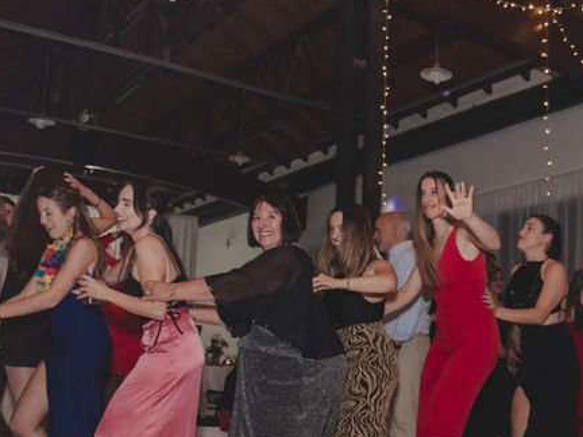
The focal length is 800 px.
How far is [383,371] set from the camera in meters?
3.07

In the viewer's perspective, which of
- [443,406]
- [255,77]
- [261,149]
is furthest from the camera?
[261,149]

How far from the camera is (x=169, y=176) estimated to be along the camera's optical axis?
11756 mm

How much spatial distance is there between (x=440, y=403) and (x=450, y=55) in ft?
21.8

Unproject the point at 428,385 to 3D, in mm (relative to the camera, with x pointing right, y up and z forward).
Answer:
(561, -682, 3212)

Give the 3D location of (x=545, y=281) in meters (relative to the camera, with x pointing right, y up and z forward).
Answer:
(1.09, -0.27, 3.37)

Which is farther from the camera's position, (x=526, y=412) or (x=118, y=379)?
(x=118, y=379)

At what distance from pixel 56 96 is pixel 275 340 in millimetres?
10088

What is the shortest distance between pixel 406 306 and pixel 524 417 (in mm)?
726

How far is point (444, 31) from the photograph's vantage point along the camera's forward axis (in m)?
8.55

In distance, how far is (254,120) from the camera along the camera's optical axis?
1196 centimetres

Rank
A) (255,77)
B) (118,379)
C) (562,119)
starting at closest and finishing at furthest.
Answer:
(118,379)
(562,119)
(255,77)

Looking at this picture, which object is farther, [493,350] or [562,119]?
[562,119]

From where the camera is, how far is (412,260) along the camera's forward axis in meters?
4.06

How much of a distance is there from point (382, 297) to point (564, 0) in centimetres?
552

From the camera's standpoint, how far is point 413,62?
9.41 meters

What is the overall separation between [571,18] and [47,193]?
18.3 ft

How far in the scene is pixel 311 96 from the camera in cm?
1054

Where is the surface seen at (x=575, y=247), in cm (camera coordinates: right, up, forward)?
(303, -31, 837)

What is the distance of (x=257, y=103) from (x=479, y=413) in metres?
8.13

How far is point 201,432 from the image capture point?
6.44 metres

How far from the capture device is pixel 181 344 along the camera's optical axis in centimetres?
287

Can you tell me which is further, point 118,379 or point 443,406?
point 118,379
